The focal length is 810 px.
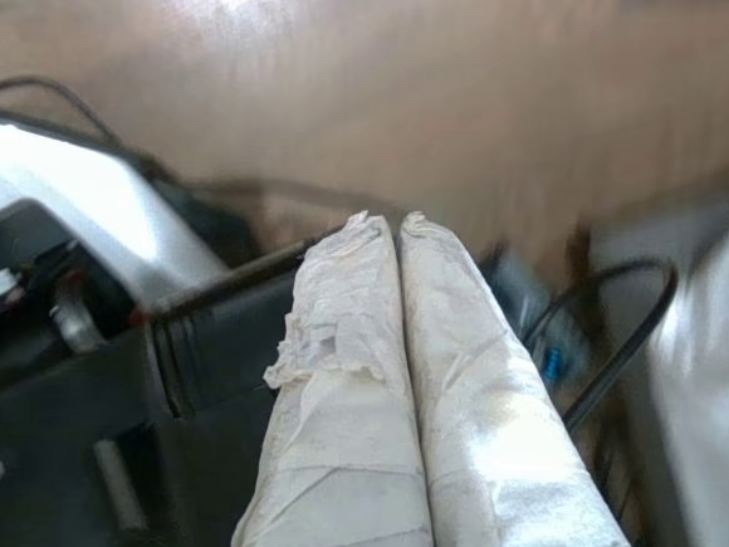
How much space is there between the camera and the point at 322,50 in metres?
1.017

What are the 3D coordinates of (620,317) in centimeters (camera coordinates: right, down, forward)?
(28.5, 5.0, 91.9)

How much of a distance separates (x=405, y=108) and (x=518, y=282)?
277 millimetres

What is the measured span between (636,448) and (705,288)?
317mm

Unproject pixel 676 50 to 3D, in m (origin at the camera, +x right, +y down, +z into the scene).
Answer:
(0.409, -0.292, 1.087)

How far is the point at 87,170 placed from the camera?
0.781 metres

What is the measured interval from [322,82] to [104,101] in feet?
0.897

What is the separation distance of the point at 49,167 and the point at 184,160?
0.281 meters

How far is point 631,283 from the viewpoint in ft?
2.955

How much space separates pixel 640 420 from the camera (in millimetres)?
954

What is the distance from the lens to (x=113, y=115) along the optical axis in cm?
100.6

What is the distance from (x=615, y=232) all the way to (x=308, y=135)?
1.308ft

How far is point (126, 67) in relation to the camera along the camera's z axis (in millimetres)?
989

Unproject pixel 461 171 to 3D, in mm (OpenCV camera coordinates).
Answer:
(128, -135, 1090)

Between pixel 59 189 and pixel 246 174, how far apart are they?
320mm

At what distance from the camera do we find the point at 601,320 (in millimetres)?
1106

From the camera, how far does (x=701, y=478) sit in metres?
0.835

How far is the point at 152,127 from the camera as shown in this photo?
1.019 m
